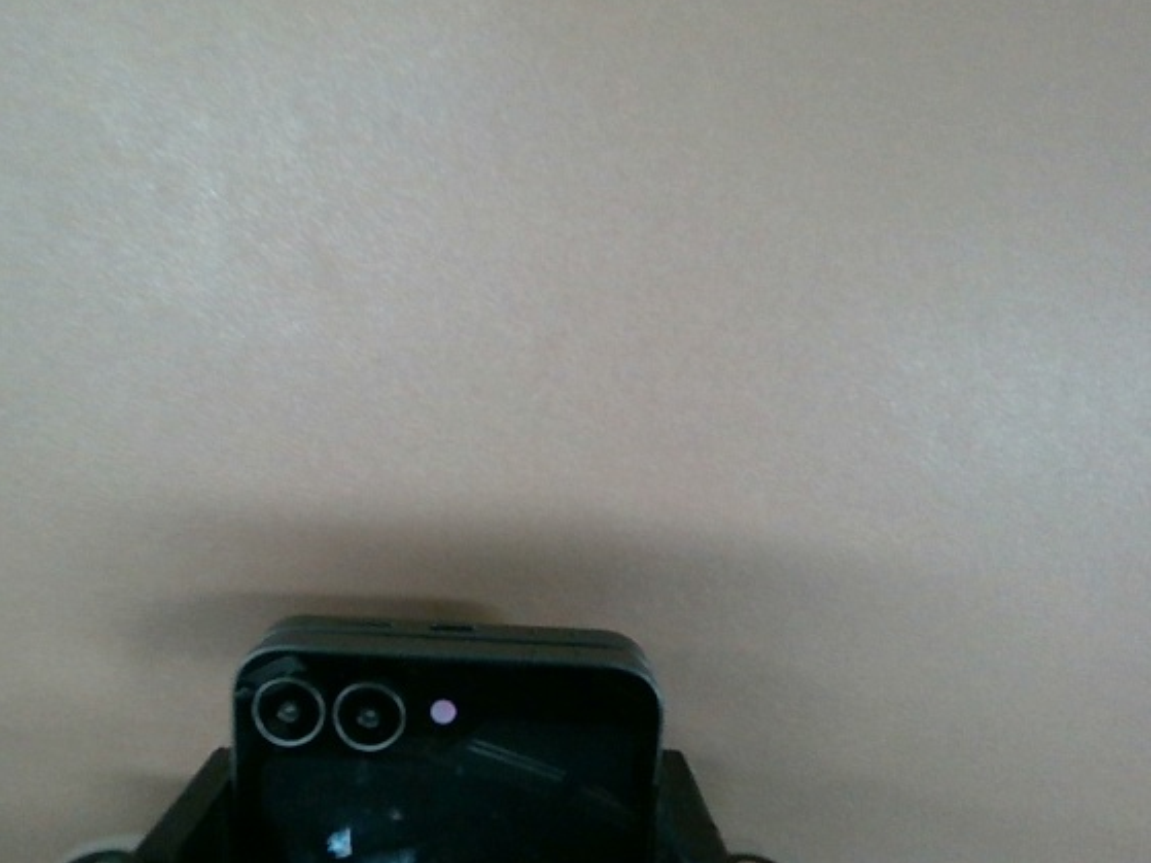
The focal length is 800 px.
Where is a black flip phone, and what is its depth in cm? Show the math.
Pixel: (443, 779)
Edge pixels: (235, 790), (653, 790)
Size in pixels = 653 − 235 = 418 px
True size ≈ 6.8 cm
Depth = focal length × true size / size in pixels = 800 × 6.8 / 418 = 13.0 cm
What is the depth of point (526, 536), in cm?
16.1
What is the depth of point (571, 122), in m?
0.15
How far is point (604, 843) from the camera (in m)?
0.13
